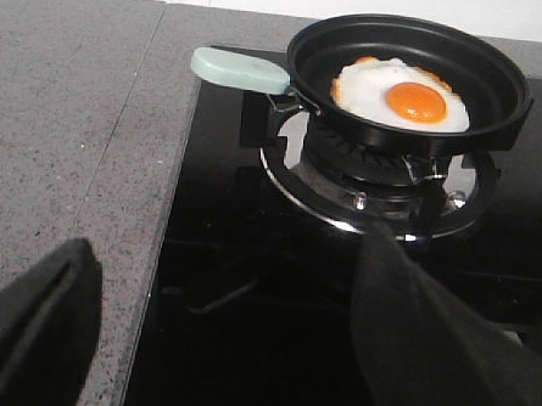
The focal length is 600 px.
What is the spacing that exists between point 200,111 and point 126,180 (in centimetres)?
10.6

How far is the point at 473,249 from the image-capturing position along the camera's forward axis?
0.415 meters

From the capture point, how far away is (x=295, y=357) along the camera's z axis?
0.334 meters

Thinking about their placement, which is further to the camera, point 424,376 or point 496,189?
point 496,189

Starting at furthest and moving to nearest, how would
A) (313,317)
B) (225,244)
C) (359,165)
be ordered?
(359,165)
(225,244)
(313,317)

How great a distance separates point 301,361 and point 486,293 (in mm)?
132

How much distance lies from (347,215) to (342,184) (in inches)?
1.13

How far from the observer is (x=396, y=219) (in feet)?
1.354

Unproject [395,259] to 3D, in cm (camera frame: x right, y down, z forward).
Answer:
(2.2, 1.0, 10.9)

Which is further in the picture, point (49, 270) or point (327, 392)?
point (327, 392)

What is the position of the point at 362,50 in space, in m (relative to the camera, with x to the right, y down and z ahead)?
(0.074, -0.123, 0.478)

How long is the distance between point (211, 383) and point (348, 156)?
186 mm

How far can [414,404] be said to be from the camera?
0.318ft

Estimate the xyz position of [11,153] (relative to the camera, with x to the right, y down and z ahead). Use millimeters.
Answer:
(-195, -37, 440)

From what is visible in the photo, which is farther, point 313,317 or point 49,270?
point 313,317

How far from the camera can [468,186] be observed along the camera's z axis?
1.490 feet

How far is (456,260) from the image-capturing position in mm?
405

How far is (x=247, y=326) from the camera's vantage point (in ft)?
1.133

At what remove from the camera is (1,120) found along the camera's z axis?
0.469 m

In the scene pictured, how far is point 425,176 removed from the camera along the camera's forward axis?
0.381 metres

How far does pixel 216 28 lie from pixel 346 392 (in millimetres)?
436

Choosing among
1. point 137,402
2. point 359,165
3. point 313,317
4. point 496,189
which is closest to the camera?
point 137,402

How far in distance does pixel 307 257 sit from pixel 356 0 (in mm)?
392
